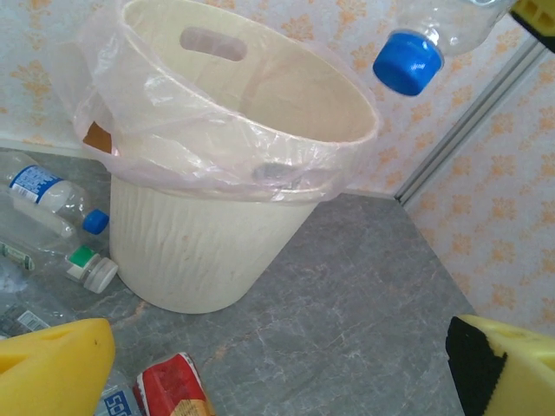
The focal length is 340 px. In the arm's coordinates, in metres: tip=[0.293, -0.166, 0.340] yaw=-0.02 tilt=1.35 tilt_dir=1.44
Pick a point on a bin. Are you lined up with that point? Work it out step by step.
Bin: at (239, 129)
Going straight down, the gripper lands: below the picture
Error right in the picture: about -0.014 m
Error up in the picture: about 0.167 m
Picture right, in the arm's axes = (cos(yaw), sin(yaw)) = (cos(-0.02), sin(-0.02)) = (1.000, -0.020)
Picture up, in the arm's axes = (-sin(yaw), cos(yaw)) = (0.020, 1.000)
Move = error right * picture right + error up * picture up = -0.014 * (1.000, -0.020) + 0.167 * (0.020, 1.000) = (-0.011, 0.167) m
New position = tip + move = (0.293, -0.166) + (-0.011, 0.167) = (0.282, 0.001) m
Length of the move = sqrt((-0.011)^2 + 0.167^2) = 0.167 m
Lined up (within 0.02 m)? 0.167 >= 0.02, so no
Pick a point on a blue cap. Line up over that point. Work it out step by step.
Blue cap: at (408, 62)
Going straight down, the gripper lands: below the picture
Error right in the picture: about 0.043 m
Error up in the picture: about 0.124 m
Picture right, in the arm's axes = (cos(yaw), sin(yaw)) = (cos(-0.02), sin(-0.02)) = (1.000, -0.020)
Picture up, in the arm's axes = (-sin(yaw), cos(yaw)) = (0.020, 1.000)
Move = error right * picture right + error up * picture up = 0.043 * (1.000, -0.020) + 0.124 * (0.020, 1.000) = (0.045, 0.123) m
New position = tip + move = (0.293, -0.166) + (0.045, 0.123) = (0.338, -0.043) m
Length of the move = sqrt(0.045^2 + 0.123^2) = 0.131 m
Lined up to begin with (within 0.02 m)? 0.131 >= 0.02, so no
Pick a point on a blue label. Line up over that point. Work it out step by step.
Blue label: at (33, 181)
Going straight down, the gripper lands: below the picture
Error right in the picture: about -0.211 m
Error up in the picture: about 0.292 m
Picture right, in the arm's axes = (cos(yaw), sin(yaw)) = (cos(-0.02), sin(-0.02)) = (1.000, -0.020)
Picture up, in the arm's axes = (-sin(yaw), cos(yaw)) = (0.020, 1.000)
Move = error right * picture right + error up * picture up = -0.211 * (1.000, -0.020) + 0.292 * (0.020, 1.000) = (-0.205, 0.296) m
New position = tip + move = (0.293, -0.166) + (-0.205, 0.296) = (0.088, 0.130) m
Length of the move = sqrt((-0.205)^2 + 0.296^2) = 0.360 m
Lined up to begin with (within 0.02 m)? 0.360 >= 0.02, so no
